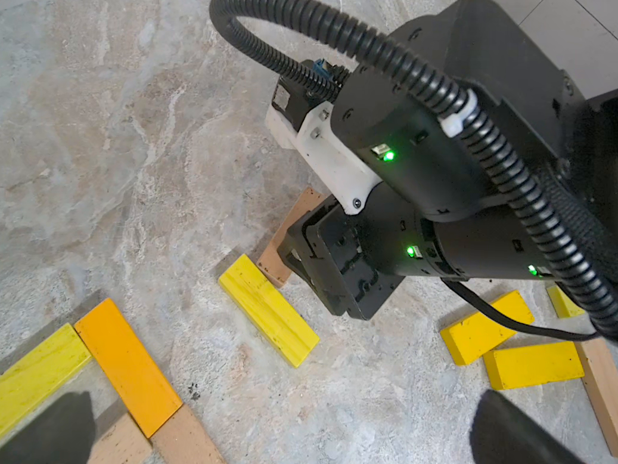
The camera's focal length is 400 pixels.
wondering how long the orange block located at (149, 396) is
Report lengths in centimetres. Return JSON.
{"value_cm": 8.7}
